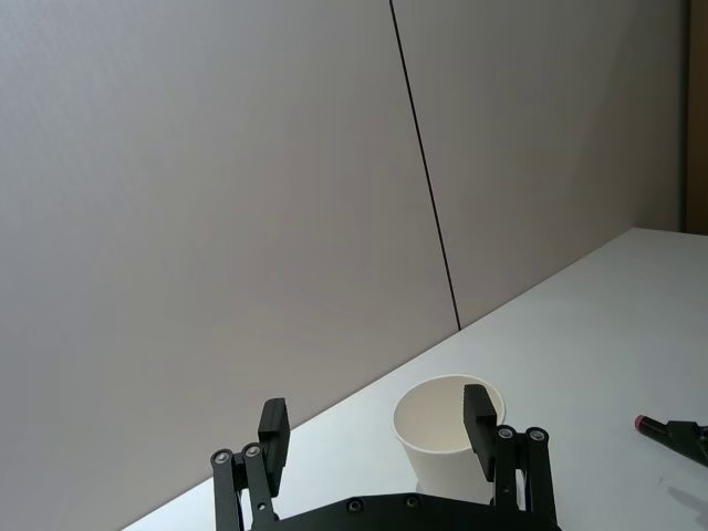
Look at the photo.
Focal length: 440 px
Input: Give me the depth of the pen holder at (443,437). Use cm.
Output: ~38.0 cm
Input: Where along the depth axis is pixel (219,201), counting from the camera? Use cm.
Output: ~46.7 cm
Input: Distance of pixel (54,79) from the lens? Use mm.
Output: ~378 mm
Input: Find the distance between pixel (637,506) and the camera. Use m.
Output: ~0.351 m
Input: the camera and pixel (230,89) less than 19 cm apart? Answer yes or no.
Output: no
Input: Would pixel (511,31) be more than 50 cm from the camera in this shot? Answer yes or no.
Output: yes
